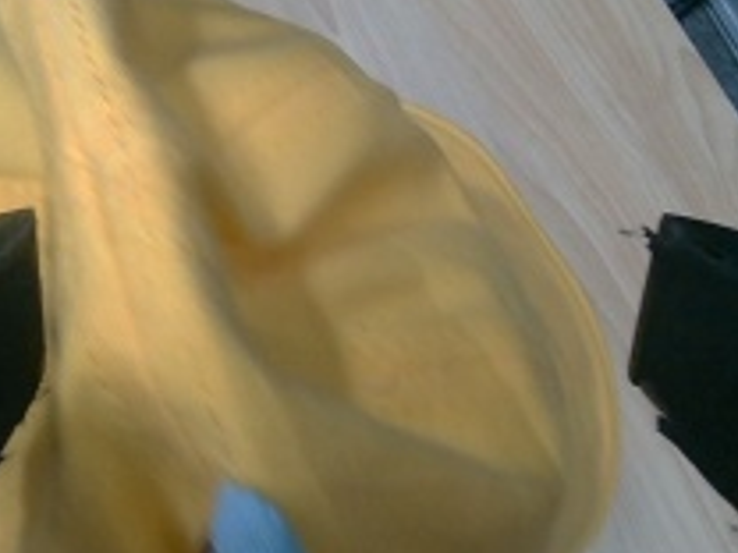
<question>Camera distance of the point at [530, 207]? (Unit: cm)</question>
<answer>42.9 centimeters</answer>
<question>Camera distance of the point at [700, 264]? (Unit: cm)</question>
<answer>8.6 centimeters</answer>
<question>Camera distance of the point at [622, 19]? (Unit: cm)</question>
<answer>47.3 centimeters</answer>
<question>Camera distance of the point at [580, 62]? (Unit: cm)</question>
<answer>46.0 centimeters</answer>
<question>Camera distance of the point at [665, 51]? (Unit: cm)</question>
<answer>47.3 centimeters</answer>
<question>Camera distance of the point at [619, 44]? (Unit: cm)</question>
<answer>46.8 centimeters</answer>
